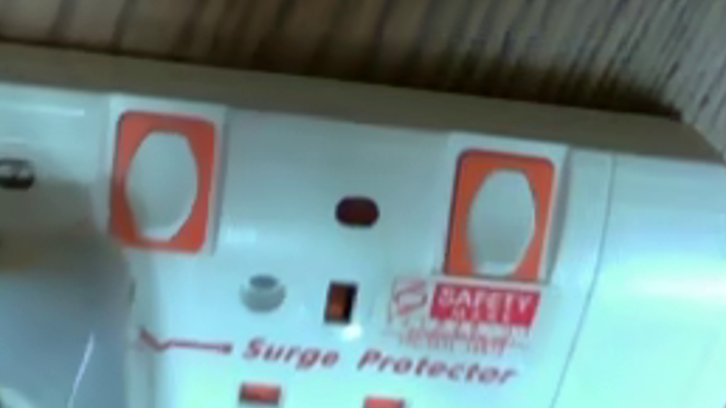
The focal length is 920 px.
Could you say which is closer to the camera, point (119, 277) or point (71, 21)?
point (119, 277)

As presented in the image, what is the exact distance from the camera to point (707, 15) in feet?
0.539

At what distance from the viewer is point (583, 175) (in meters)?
0.153

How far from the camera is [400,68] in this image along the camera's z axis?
0.164m

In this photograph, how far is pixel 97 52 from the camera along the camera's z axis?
0.157m

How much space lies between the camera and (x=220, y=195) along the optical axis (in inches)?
5.75

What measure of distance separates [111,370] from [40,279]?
0.017 metres

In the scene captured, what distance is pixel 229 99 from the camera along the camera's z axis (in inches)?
5.78

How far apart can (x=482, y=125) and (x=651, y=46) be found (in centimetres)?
3.7

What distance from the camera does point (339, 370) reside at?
16.3 centimetres

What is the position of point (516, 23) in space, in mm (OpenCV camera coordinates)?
(26, -31, 162)

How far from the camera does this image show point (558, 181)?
0.152 m

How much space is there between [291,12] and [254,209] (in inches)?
1.41

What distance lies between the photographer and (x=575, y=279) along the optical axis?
0.157m

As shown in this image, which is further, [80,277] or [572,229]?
[572,229]

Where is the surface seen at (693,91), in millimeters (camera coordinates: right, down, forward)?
(59, -20, 171)

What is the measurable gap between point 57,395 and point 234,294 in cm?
3.9

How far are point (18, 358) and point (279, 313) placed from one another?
49mm

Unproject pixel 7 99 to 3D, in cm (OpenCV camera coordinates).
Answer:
(-5.6, -1.6, 13.8)
